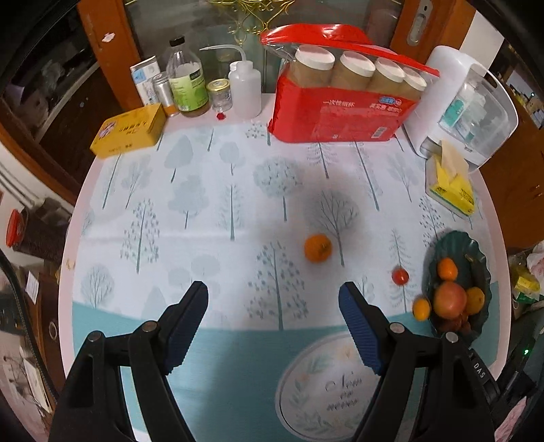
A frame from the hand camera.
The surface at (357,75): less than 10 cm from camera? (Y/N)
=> N
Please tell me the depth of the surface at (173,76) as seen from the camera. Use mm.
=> 295 mm
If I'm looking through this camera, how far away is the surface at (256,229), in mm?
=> 316 mm
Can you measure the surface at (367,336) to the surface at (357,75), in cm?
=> 32.3 cm
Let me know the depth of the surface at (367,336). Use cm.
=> 7.3 cm
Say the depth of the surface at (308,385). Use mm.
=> 236 mm
